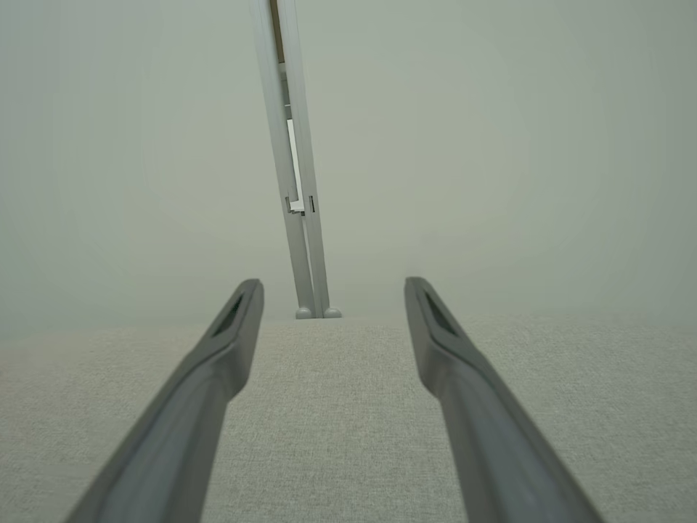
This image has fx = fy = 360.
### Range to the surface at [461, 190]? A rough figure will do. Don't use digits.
seven hundred thirty-eight millimetres

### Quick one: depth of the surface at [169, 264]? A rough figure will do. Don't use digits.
eight hundred thirty-six millimetres

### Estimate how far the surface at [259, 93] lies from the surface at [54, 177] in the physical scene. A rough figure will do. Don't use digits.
five hundred thirty-seven millimetres

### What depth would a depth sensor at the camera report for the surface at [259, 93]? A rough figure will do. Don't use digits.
seven hundred three millimetres

